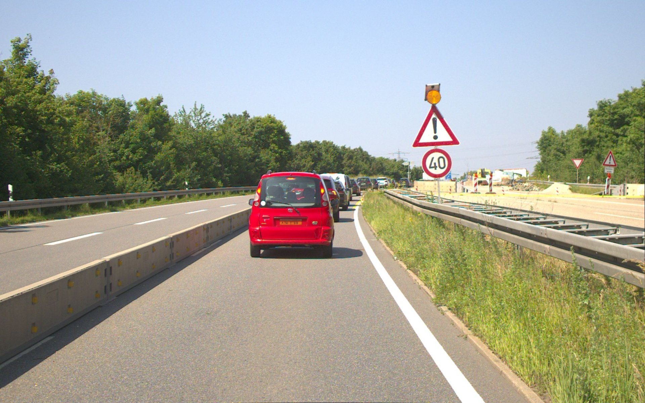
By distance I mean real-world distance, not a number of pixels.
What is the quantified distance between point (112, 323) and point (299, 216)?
9752 millimetres

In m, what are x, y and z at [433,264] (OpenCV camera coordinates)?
(1.74, 1.02, 17.66)

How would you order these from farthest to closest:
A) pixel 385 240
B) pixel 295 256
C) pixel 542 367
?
1. pixel 385 240
2. pixel 295 256
3. pixel 542 367

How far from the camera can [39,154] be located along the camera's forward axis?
5268cm

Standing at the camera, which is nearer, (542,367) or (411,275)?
(542,367)

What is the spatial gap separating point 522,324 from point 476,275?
331cm

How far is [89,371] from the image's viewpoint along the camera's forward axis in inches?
357

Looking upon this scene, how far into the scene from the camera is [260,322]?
1233cm

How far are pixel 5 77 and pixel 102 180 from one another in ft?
46.3

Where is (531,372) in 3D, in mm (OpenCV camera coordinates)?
(1549, 1278, 8441)

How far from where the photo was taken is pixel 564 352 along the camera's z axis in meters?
8.56

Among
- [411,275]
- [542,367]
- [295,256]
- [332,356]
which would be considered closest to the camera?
[542,367]

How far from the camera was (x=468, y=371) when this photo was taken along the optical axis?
933 cm

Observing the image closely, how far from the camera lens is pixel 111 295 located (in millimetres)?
13245

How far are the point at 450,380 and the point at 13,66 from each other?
4113cm

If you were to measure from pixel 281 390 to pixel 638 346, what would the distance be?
255 centimetres

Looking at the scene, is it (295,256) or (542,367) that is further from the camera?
(295,256)

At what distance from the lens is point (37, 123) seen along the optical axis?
168 ft

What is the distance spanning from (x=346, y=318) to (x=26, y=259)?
10.5 m

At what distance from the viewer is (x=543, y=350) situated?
28.5 feet

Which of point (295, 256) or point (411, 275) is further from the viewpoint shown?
point (295, 256)

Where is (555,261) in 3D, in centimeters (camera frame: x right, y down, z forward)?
(291, 79, 1429)

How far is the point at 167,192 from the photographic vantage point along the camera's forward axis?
67.9 meters
